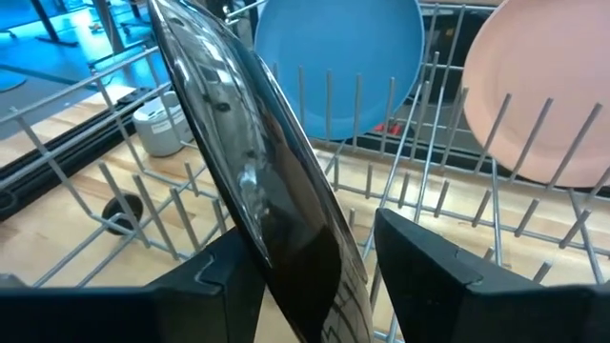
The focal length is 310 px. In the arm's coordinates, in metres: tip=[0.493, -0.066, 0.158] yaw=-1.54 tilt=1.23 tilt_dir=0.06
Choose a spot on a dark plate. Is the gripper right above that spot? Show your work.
Dark plate: pixel (257, 181)
Going straight down, the gripper lands at: (333, 222)
Offset right in the picture ~ -0.019 m
Offset up in the picture ~ -0.015 m (measured in the arm's xy plane; from this camera angle, the point appears above the landing spot)
Picture right, in the arm's axes = (cos(yaw), sin(yaw)) = (cos(-1.54), sin(-1.54)) = (0.031, -1.000)
Picture up, in the arm's axes = (-sin(yaw), cos(yaw)) = (1.000, 0.031)
Move = offset right * picture right + offset up * picture up = -0.019 * (0.031, -1.000) + (-0.015) * (1.000, 0.031) = (-0.016, 0.019) m
Target = tip + move = (0.493, -0.066) + (-0.016, 0.019) = (0.477, -0.047) m
Distance to move = sqrt((-0.016)**2 + 0.019**2) = 0.025 m
Lined up (within 0.02 m)? 0.025 >= 0.02, so no
